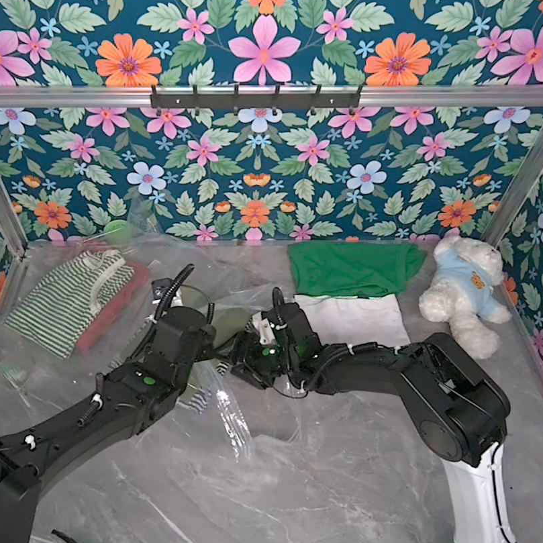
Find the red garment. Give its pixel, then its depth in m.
(85, 333), 1.013 m
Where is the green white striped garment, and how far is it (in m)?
(50, 313), 1.040 m
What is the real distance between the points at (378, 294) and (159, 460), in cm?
59.2
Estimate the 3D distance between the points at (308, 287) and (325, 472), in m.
0.397
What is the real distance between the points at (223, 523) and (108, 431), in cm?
37.4
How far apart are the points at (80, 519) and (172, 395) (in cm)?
35.1
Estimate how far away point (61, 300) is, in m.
1.061
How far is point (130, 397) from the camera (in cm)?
59.7
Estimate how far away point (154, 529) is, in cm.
81.5
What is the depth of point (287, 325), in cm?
80.4
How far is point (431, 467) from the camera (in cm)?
87.8
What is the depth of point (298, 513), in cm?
83.1
